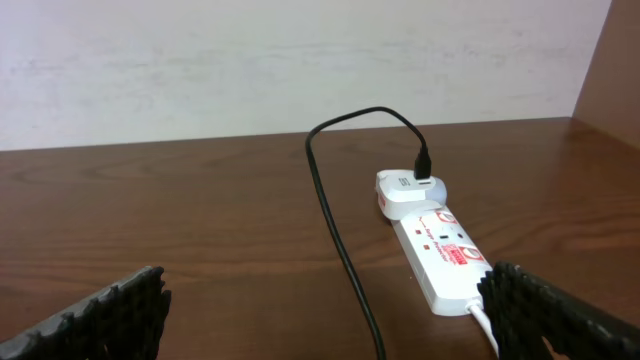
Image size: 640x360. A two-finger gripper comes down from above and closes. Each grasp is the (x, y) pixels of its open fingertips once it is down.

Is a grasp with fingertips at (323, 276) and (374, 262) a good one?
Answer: Yes

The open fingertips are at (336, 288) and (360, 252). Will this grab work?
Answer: No

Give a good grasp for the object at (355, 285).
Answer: [[320, 263], [367, 254]]

